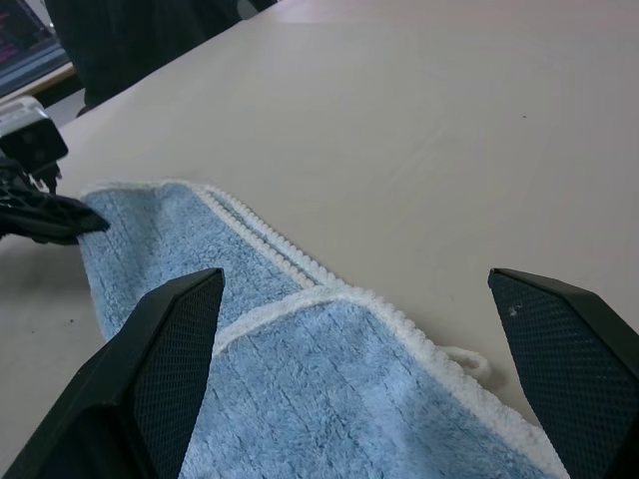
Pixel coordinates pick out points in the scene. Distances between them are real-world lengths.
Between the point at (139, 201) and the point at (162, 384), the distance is 10.6 inches.
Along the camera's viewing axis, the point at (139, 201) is 12.0 inches out.
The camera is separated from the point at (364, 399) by 5.6 inches.
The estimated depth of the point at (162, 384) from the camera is 2.6 inches.
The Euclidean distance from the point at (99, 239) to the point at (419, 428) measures 9.6 inches.
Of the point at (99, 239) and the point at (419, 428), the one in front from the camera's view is the point at (419, 428).
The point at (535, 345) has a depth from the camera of 3.2 inches.
